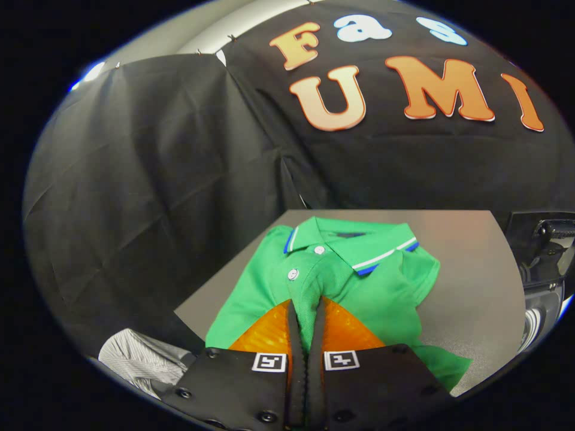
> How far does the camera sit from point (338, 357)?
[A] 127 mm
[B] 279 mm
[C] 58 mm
C
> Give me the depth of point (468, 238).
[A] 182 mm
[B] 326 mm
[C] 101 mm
A
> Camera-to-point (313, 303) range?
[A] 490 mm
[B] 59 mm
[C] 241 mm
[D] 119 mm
D
